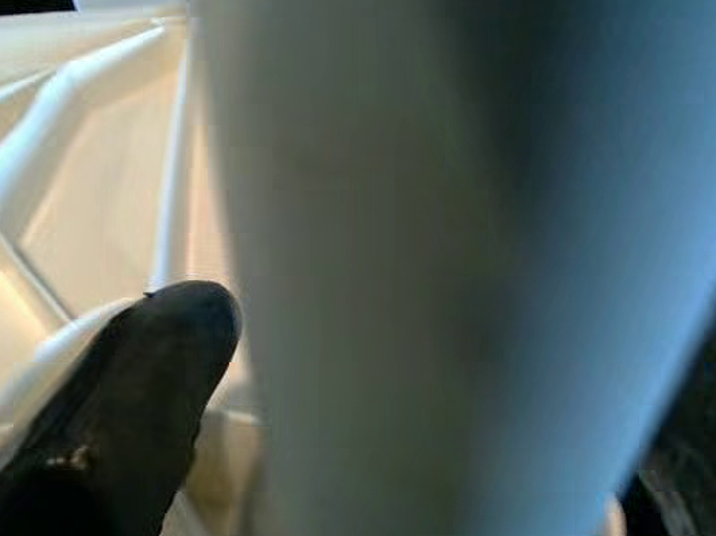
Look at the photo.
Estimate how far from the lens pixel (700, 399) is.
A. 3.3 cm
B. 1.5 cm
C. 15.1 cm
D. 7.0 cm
D
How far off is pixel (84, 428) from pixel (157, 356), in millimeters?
13 mm.
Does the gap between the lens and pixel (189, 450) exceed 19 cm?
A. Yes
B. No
B
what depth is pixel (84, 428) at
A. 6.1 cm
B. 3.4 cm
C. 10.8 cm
A
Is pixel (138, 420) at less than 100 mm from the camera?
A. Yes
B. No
A
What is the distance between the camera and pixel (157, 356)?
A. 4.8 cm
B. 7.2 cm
B
